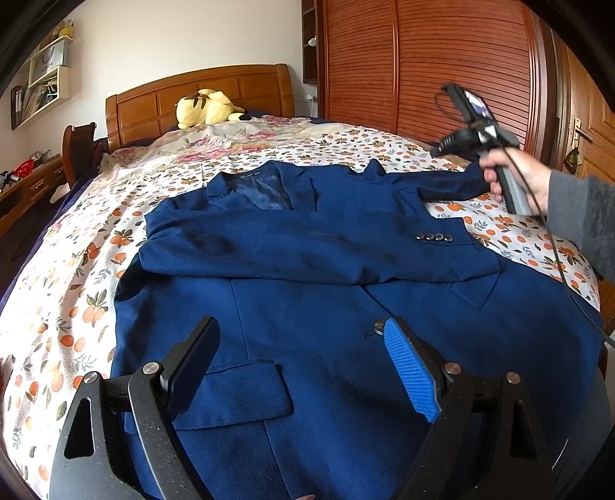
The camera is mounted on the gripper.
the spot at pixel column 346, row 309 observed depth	20.2 centimetres
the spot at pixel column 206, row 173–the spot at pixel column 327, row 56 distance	133.3 centimetres
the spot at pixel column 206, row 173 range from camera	58.9 centimetres
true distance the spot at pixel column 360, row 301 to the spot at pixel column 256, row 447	15.0 centimetres
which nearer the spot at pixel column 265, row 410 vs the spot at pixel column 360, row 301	The spot at pixel column 265, row 410
